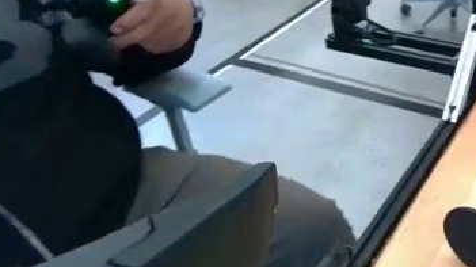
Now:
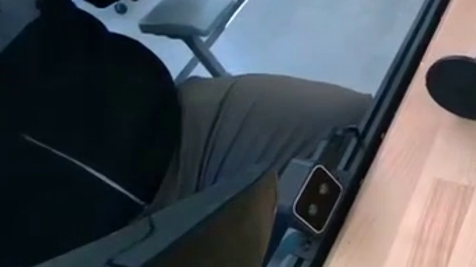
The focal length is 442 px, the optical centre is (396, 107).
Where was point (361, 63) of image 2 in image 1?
[313, 166]
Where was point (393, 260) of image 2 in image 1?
out of view
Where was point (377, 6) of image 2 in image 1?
[341, 116]
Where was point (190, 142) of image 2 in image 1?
[142, 215]
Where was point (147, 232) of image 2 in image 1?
on the gripper
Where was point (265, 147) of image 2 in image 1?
hidden
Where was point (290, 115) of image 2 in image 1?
hidden
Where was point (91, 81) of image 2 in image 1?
[72, 132]
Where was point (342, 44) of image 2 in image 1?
[299, 143]
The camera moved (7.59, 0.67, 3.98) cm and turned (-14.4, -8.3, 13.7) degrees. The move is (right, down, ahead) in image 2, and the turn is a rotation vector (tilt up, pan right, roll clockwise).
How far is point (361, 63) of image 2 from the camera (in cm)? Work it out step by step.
In image 1: (313, 166)
Lens distortion: small
Corrected for the turn = (313, 166) rotated by (14.4, 8.3, -13.7) degrees = (381, 65)
Disparity in x = 381 - 361 = 20 px
Pixels from centre = 381 - 396 = -15 px
Depth = (focal length * move right - pixels from centre * move ahead) / disparity = (442 * 7.59 - (-15) * 3.98) / 20 = (3354.78 - (-59.7)) / 20 = 3414.48 / 20 = 170.7 cm
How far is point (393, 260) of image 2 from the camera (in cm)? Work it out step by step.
In image 1: out of view, so can't triangulate
Depth: about 32.2 cm
